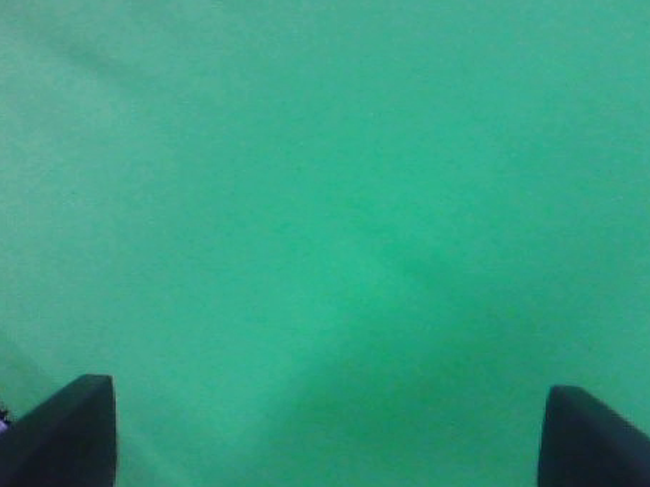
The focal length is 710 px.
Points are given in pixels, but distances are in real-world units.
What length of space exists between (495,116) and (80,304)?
186 mm

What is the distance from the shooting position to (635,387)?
300 millimetres

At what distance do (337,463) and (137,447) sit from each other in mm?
79

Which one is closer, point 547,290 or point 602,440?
point 602,440

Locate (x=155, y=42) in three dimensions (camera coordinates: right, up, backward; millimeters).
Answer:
(-69, 82, -292)

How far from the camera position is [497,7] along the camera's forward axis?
305mm

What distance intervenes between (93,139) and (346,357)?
0.13 meters

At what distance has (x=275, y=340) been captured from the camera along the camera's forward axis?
0.947 ft

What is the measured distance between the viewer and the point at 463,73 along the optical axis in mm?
301

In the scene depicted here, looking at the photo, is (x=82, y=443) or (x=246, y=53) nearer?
(x=82, y=443)

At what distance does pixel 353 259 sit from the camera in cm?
29.2

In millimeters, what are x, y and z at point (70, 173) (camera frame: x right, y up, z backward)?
(-101, 28, -287)

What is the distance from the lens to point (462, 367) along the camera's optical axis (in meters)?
0.29

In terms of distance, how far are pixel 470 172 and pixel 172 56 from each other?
0.432 feet

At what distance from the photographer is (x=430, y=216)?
296mm

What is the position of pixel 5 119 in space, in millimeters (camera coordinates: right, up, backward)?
(-126, 49, -287)

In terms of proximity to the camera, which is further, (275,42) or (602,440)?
(275,42)

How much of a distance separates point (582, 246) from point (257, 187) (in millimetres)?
139

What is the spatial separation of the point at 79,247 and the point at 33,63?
0.249ft

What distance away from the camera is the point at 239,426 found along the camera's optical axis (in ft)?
0.94

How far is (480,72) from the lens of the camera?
11.90 inches
